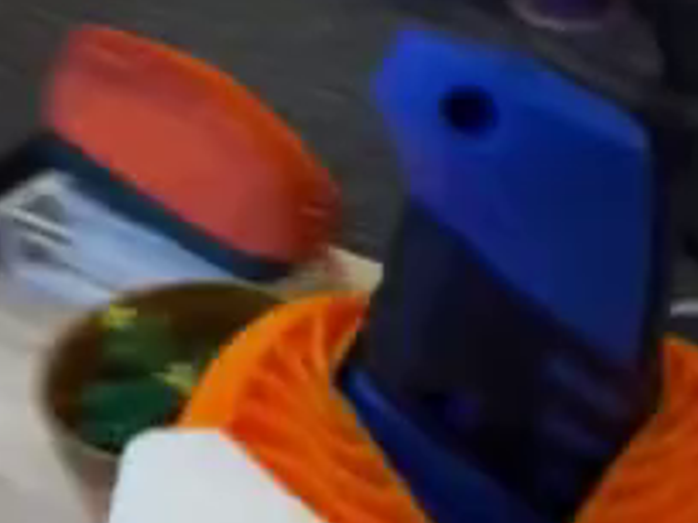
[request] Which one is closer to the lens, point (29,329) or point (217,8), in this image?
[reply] Point (29,329)
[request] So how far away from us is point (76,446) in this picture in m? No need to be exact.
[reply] About 0.58 meters
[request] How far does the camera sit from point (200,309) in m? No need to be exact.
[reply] About 0.67 meters
